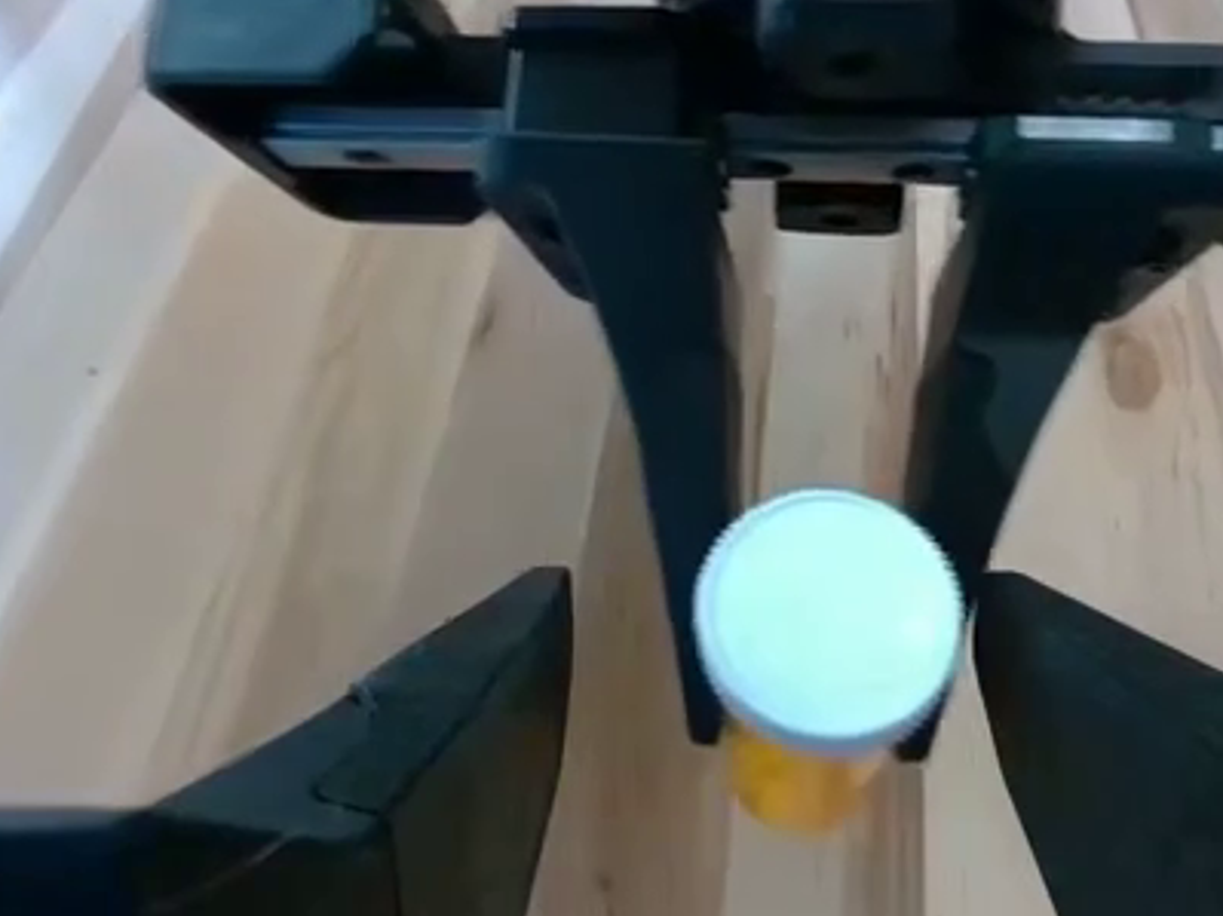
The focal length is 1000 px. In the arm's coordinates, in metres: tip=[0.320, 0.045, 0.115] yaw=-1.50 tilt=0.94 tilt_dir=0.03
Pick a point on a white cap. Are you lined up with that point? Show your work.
White cap: at (829, 592)
Where the gripper would land, going straight down: (793, 619)
Error right in the picture ~ 0.000 m
Error up in the picture ~ -0.006 m (as if seen from straight overhead; perspective puts the point's pixel above the landing spot)
Picture right, in the arm's axes = (cos(yaw), sin(yaw)) = (cos(-1.50), sin(-1.50)) = (0.071, -0.997)
Picture up, in the arm's axes = (-sin(yaw), cos(yaw)) = (0.997, 0.071)
Move = error right * picture right + error up * picture up = 0.000 * (0.071, -0.997) + (-0.006) * (0.997, 0.071) = (-0.006, 0.000) m
Target = tip + move = (0.320, 0.045) + (-0.006, 0.000) = (0.314, 0.045) m
Length of the move = sqrt((-0.006)**2 + 0.000**2) = 0.006 m
Lined up (within 0.02 m)? 0.006 < 0.02, so yes
